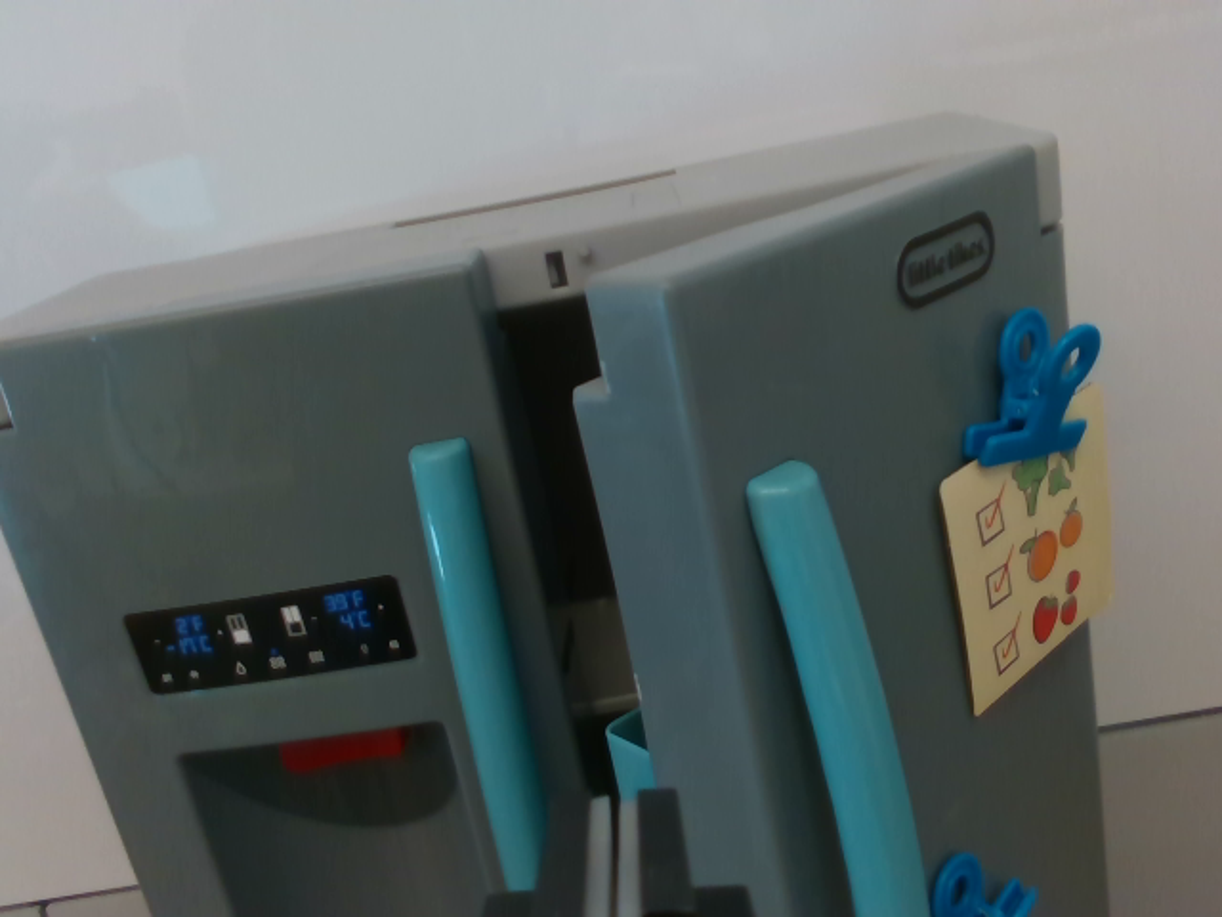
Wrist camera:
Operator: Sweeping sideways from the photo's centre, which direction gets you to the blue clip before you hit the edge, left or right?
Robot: right
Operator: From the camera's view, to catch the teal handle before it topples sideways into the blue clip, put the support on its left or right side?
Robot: right
